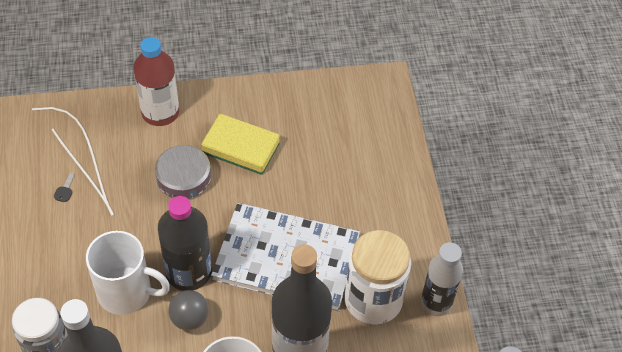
Q1. Is the spot at (499, 122) or the can at (183, 171) the nearer one?
1) the can at (183, 171) 2) the spot at (499, 122)
A1. 1)

Q2. Is the spot at (488, 262) or the jar at (38, 326) the nearer one?
1) the jar at (38, 326) 2) the spot at (488, 262)
A2. 1)

Q3. The spot at (362, 232): less than 0.7 meters from camera?
1) Yes 2) No
A3. 2)

